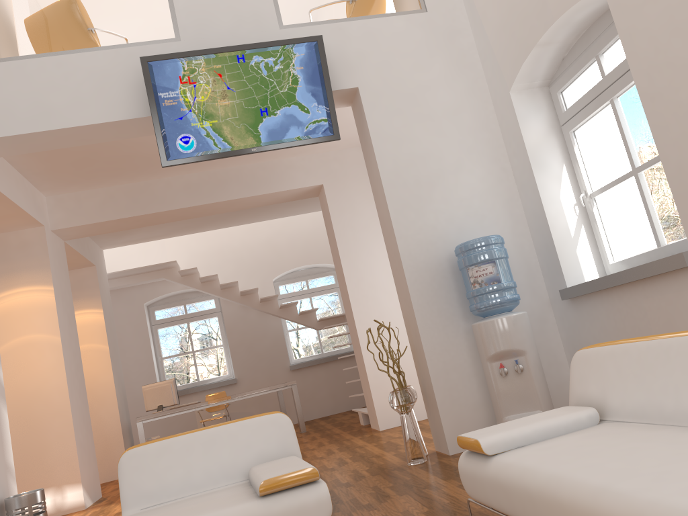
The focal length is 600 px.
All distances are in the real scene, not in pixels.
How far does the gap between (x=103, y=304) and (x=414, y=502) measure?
666 centimetres

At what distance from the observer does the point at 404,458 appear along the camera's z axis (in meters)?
4.71

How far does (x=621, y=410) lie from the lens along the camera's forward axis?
2.34 metres

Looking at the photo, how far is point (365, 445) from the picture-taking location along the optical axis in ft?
19.3

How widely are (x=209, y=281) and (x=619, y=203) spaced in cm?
702

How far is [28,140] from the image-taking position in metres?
4.54

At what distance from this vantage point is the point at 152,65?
4415 mm

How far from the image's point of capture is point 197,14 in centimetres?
483

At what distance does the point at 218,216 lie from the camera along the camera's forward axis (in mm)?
8998

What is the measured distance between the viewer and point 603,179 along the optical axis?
4.74 meters

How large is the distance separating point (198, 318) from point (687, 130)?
9150 millimetres

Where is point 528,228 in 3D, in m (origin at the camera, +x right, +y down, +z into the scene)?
(1.51, -0.25, 4.89)

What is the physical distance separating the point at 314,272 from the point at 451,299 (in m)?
6.91

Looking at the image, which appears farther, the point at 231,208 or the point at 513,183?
the point at 231,208

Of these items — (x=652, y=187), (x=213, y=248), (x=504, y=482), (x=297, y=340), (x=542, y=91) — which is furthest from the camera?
(x=297, y=340)

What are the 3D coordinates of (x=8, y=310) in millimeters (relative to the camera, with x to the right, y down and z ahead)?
(-3521, 553, 6250)

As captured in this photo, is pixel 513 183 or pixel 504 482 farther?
pixel 513 183

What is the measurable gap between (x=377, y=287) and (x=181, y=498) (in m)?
4.43

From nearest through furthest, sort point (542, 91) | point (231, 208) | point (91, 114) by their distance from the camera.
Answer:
point (91, 114) → point (542, 91) → point (231, 208)

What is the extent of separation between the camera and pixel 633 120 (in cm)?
651

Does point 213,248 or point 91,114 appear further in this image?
point 213,248

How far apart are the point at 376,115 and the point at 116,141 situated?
2.64 metres

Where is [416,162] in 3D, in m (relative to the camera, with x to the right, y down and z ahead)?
(0.59, -0.78, 4.85)
